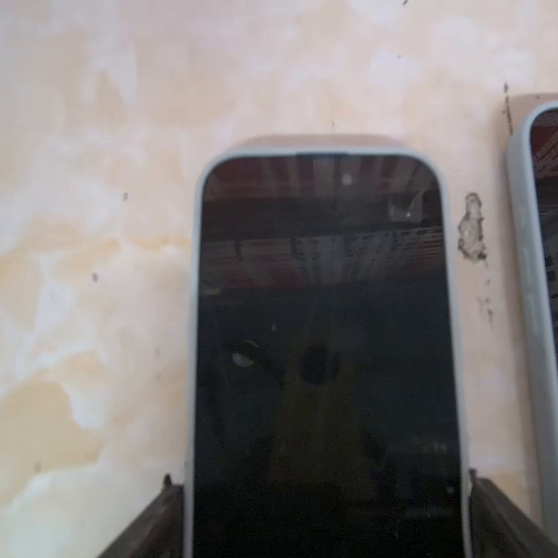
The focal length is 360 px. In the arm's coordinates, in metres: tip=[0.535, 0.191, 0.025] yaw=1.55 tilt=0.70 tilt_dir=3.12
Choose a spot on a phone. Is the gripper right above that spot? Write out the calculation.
Phone: pixel (326, 532)
Going straight down, the gripper lands at: (323, 512)
Offset right in the image ≈ 0.001 m
Offset up in the image ≈ -0.003 m
Image right, in the arm's axes = (cos(yaw), sin(yaw)) = (cos(1.55), sin(1.55)) = (0.021, 1.000)
Image up, in the arm's axes = (-sin(yaw), cos(yaw)) = (-1.000, 0.021)
Move = offset right × image right + offset up × image up = 0.001 × (0.021, 1.000) + (-0.003) × (-1.000, 0.021) = (0.003, 0.001) m
Target = tip + move = (0.535, 0.191) + (0.003, 0.001) = (0.538, 0.192) m
Distance to move = √(0.003² + 0.001²) = 0.003 m
Lined up (within 0.02 m)? 0.003 < 0.02, so yes
